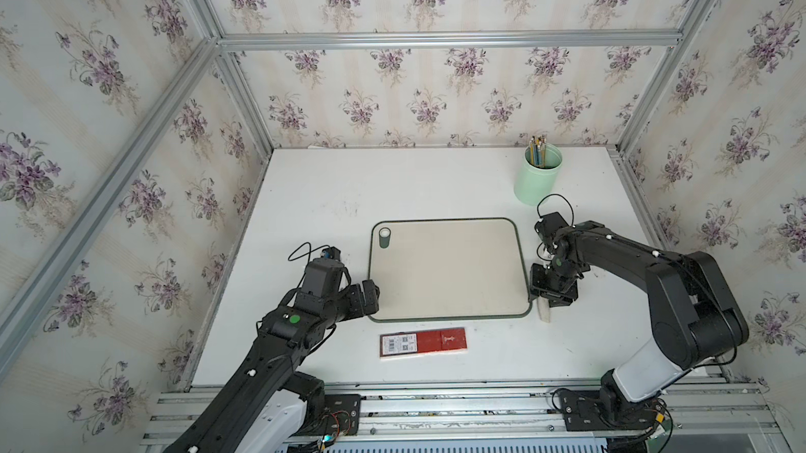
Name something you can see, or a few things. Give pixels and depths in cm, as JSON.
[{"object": "beige green-rimmed cutting board", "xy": [442, 269], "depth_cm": 94.5}, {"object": "mint green pencil cup", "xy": [538, 173], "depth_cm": 98.8}, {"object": "coloured pencils bundle", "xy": [537, 145], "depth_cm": 99.5}, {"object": "red rectangular box", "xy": [435, 340], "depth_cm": 82.6}]
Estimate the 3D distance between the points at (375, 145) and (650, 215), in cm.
88.9
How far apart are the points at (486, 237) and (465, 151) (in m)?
0.37
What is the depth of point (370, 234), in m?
1.02
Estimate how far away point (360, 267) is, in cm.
94.3
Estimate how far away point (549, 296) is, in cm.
81.5
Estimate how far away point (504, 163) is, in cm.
121.7
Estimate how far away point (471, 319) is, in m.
0.87
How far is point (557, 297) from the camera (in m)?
0.81
